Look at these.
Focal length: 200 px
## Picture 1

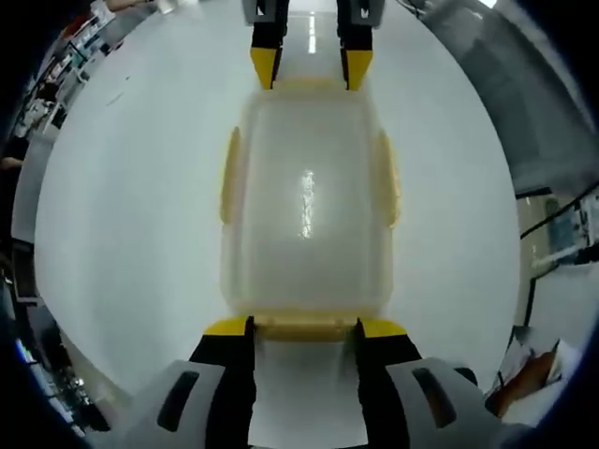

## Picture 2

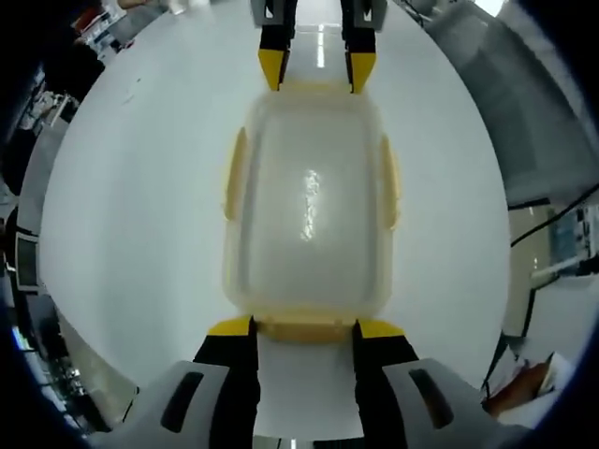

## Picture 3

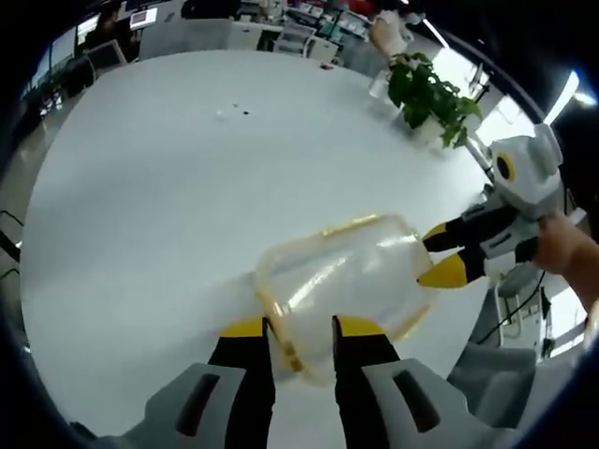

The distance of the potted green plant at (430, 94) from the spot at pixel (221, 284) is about 685 mm.
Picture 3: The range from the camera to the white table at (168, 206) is 193 mm.
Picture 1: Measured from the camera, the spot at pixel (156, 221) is 134 mm away.
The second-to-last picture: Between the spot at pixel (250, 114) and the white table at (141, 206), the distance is 152 mm.
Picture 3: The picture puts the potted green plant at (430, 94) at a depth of 407 mm.
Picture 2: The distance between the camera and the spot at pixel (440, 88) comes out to 175 mm.
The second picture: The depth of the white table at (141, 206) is 161 mm.
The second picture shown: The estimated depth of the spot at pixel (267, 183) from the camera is 140 mm.
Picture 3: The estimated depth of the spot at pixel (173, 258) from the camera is 170 mm.
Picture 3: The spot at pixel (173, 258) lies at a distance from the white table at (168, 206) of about 65 mm.
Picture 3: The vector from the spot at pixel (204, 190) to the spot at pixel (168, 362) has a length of 198 mm.
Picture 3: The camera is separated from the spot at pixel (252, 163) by 266 mm.
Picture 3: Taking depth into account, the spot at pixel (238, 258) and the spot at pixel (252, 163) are 141 mm apart.
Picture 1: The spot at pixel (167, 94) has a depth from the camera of 156 mm.
